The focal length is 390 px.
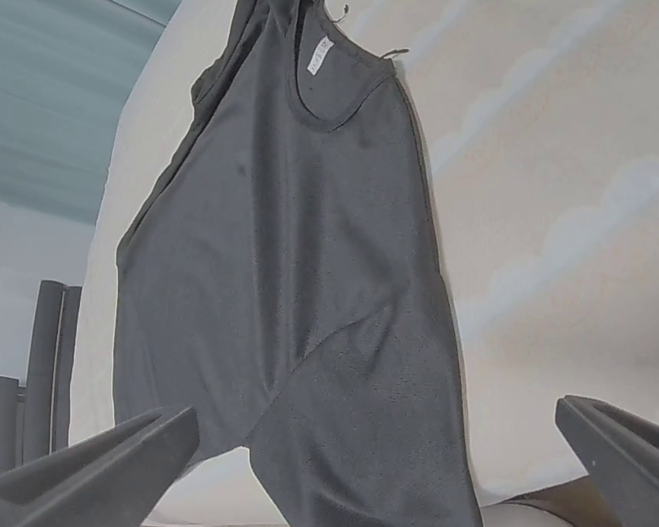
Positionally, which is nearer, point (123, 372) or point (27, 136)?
point (123, 372)

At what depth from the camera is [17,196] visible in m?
2.17

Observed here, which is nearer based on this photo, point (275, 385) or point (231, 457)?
point (275, 385)

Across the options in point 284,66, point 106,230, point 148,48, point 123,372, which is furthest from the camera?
point 148,48

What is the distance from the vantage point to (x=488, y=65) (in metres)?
0.17

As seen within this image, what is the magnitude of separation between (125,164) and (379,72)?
0.94 metres

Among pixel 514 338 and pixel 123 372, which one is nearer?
pixel 514 338

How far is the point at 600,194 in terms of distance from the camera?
0.12 m

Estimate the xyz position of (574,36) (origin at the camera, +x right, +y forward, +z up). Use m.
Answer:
(0.105, 0.133, 0.096)

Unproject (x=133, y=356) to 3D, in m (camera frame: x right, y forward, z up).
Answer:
(-0.269, 0.516, -0.131)

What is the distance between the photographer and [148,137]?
31.61 inches

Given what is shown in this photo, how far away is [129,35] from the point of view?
146.2cm

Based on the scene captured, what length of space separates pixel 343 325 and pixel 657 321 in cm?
14.8

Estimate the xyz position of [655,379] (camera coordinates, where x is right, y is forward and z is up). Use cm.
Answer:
(10.5, 10.3, -4.2)

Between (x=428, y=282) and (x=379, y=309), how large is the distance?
3.3 centimetres

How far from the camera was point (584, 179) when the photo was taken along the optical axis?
127mm

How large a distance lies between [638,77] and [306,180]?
0.679 feet

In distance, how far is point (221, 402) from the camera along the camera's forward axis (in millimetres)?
304

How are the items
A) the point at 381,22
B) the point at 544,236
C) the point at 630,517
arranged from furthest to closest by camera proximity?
the point at 381,22, the point at 544,236, the point at 630,517

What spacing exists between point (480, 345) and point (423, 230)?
0.06 metres

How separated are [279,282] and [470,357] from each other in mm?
148

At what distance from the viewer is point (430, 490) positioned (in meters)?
0.16

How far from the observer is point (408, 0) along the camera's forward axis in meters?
0.22
